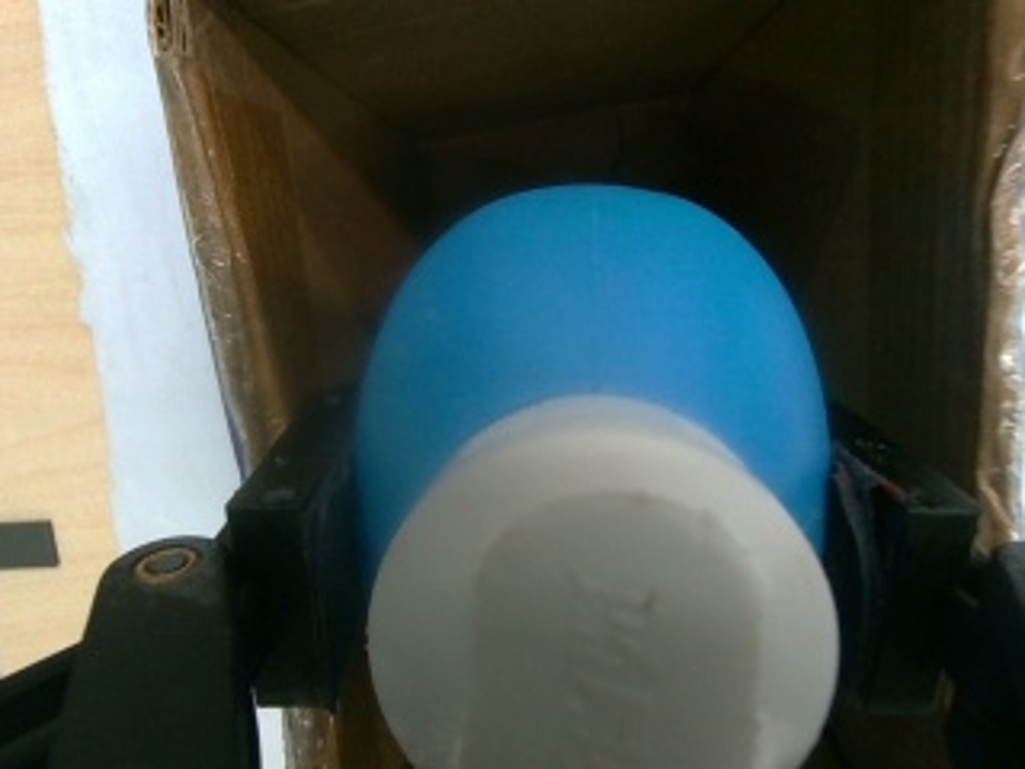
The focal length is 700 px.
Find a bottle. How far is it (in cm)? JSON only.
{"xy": [590, 443], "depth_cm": 6.0}
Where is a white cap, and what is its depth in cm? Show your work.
Pixel: (600, 616)
Opposite edges: (376, 583), (824, 583)
Size in the image = 824 − 376 = 448 px
Real size ≈ 3.8 cm
Depth = focal length × real size / size in the image = 700 × 3.8 / 448 = 5.9 cm
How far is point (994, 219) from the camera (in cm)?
8.1
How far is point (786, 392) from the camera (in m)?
0.081
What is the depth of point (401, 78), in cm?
14.7
